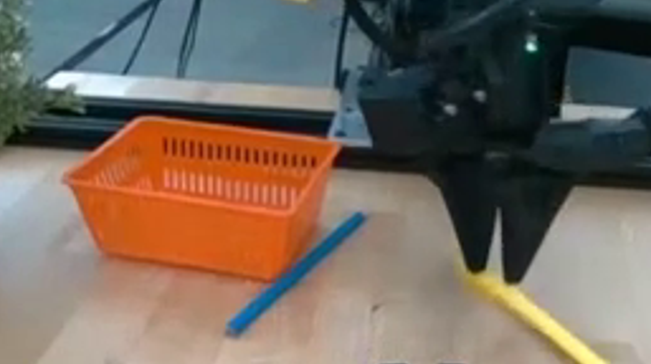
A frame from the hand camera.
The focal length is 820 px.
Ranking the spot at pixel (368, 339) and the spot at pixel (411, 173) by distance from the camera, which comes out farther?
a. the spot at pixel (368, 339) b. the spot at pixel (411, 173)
b. the spot at pixel (411, 173)
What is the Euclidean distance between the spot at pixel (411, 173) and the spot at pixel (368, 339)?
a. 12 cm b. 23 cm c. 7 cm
b. 23 cm
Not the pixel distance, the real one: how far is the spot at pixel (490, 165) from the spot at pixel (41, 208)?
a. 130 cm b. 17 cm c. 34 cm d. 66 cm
c. 34 cm
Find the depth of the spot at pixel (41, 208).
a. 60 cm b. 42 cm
a. 60 cm
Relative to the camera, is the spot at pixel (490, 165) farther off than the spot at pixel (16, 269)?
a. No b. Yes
a. No
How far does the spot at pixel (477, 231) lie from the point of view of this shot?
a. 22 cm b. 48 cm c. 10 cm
b. 48 cm
